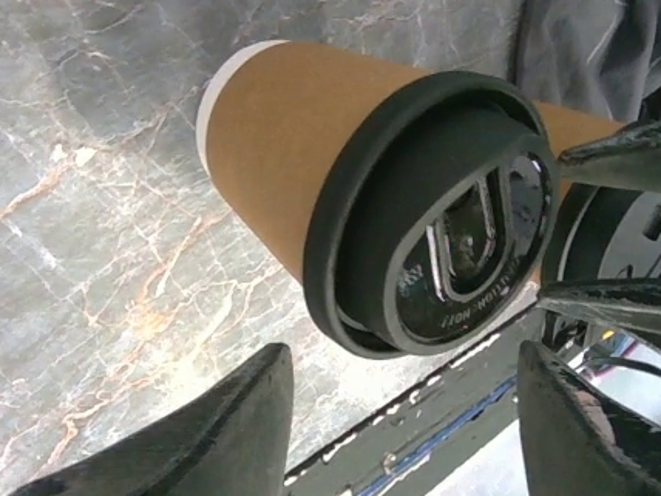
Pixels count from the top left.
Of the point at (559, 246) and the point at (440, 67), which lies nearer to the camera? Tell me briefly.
The point at (559, 246) is the nearer one.
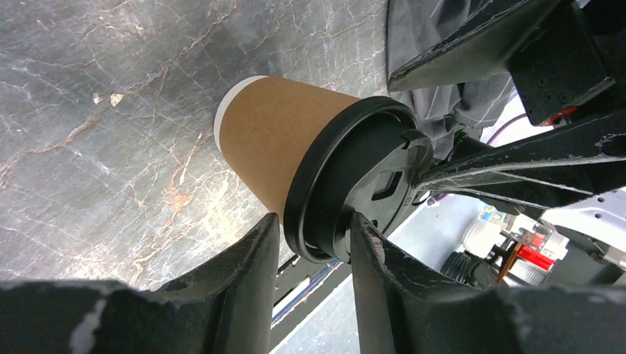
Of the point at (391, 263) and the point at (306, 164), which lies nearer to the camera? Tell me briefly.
The point at (391, 263) is the nearer one.
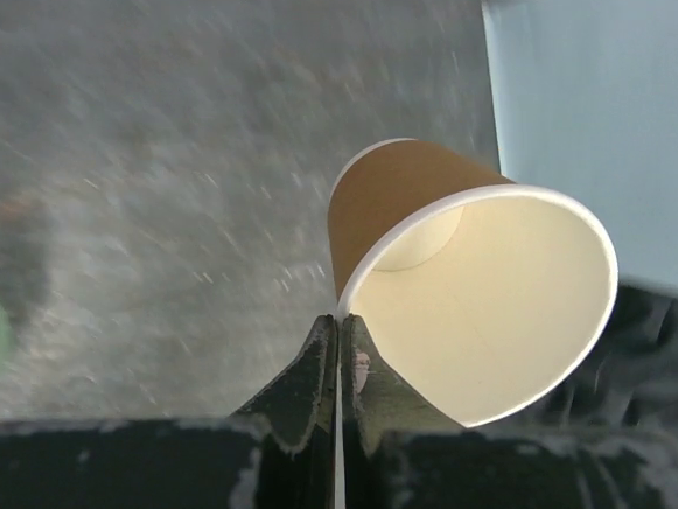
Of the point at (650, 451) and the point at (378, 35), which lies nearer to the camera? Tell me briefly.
The point at (650, 451) is the nearer one.
